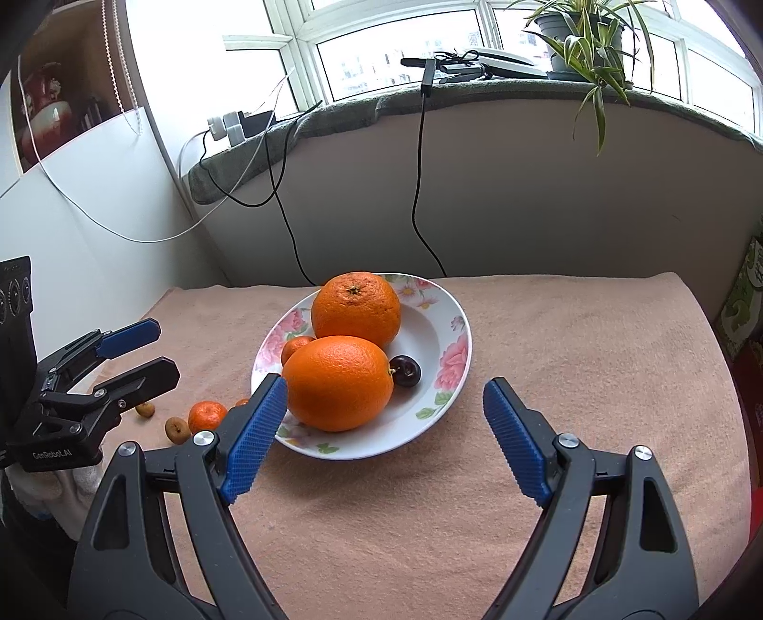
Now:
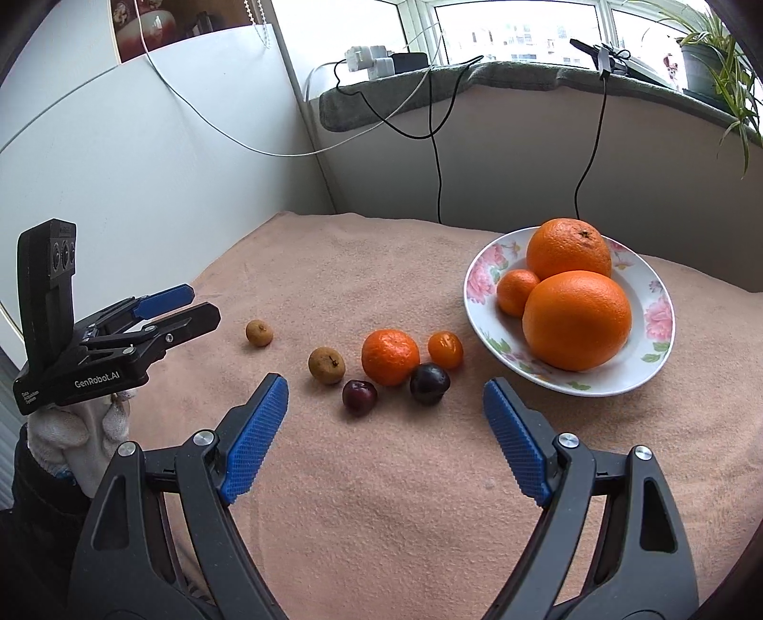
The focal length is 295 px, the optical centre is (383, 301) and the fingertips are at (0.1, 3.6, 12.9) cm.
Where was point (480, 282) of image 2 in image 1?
[274, 351]
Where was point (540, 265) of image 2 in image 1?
[315, 330]
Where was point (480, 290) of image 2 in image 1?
[272, 359]
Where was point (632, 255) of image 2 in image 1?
[437, 290]
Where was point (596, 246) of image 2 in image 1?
[365, 300]
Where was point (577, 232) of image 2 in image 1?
[345, 289]
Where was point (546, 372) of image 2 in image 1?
[304, 435]
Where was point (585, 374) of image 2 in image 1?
[340, 437]
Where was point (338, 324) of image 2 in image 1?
[190, 395]
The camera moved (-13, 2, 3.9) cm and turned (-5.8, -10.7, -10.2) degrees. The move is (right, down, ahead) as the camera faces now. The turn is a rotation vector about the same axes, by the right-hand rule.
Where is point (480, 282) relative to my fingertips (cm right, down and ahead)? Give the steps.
Match in image 1: (274, 351)
Lens distortion: too large to triangulate
Estimated depth ≈ 22.4 cm
Right of the camera ≈ 7.7 cm
Down from the camera ≈ -1.6 cm
From the fingertips = (right, down, depth) - fingertips = (7.7, -1.6, 22.4) - (0.1, 3.6, 12.9) = (7.6, -5.2, 9.5) cm
Would the fingertips close on that exact spot? no
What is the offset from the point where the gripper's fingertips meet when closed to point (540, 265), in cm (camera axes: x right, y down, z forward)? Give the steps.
Match in image 1: (315, 330)
Lens distortion: too large to triangulate
Estimated depth ≈ 19.9 cm
Right of the camera ≈ 11.9 cm
Down from the camera ≈ -2.7 cm
From the fingertips = (right, down, depth) - fingertips = (11.9, -2.7, 19.9) - (0.1, 3.6, 12.9) = (11.8, -6.3, 7.0) cm
Would the fingertips close on that exact spot? no
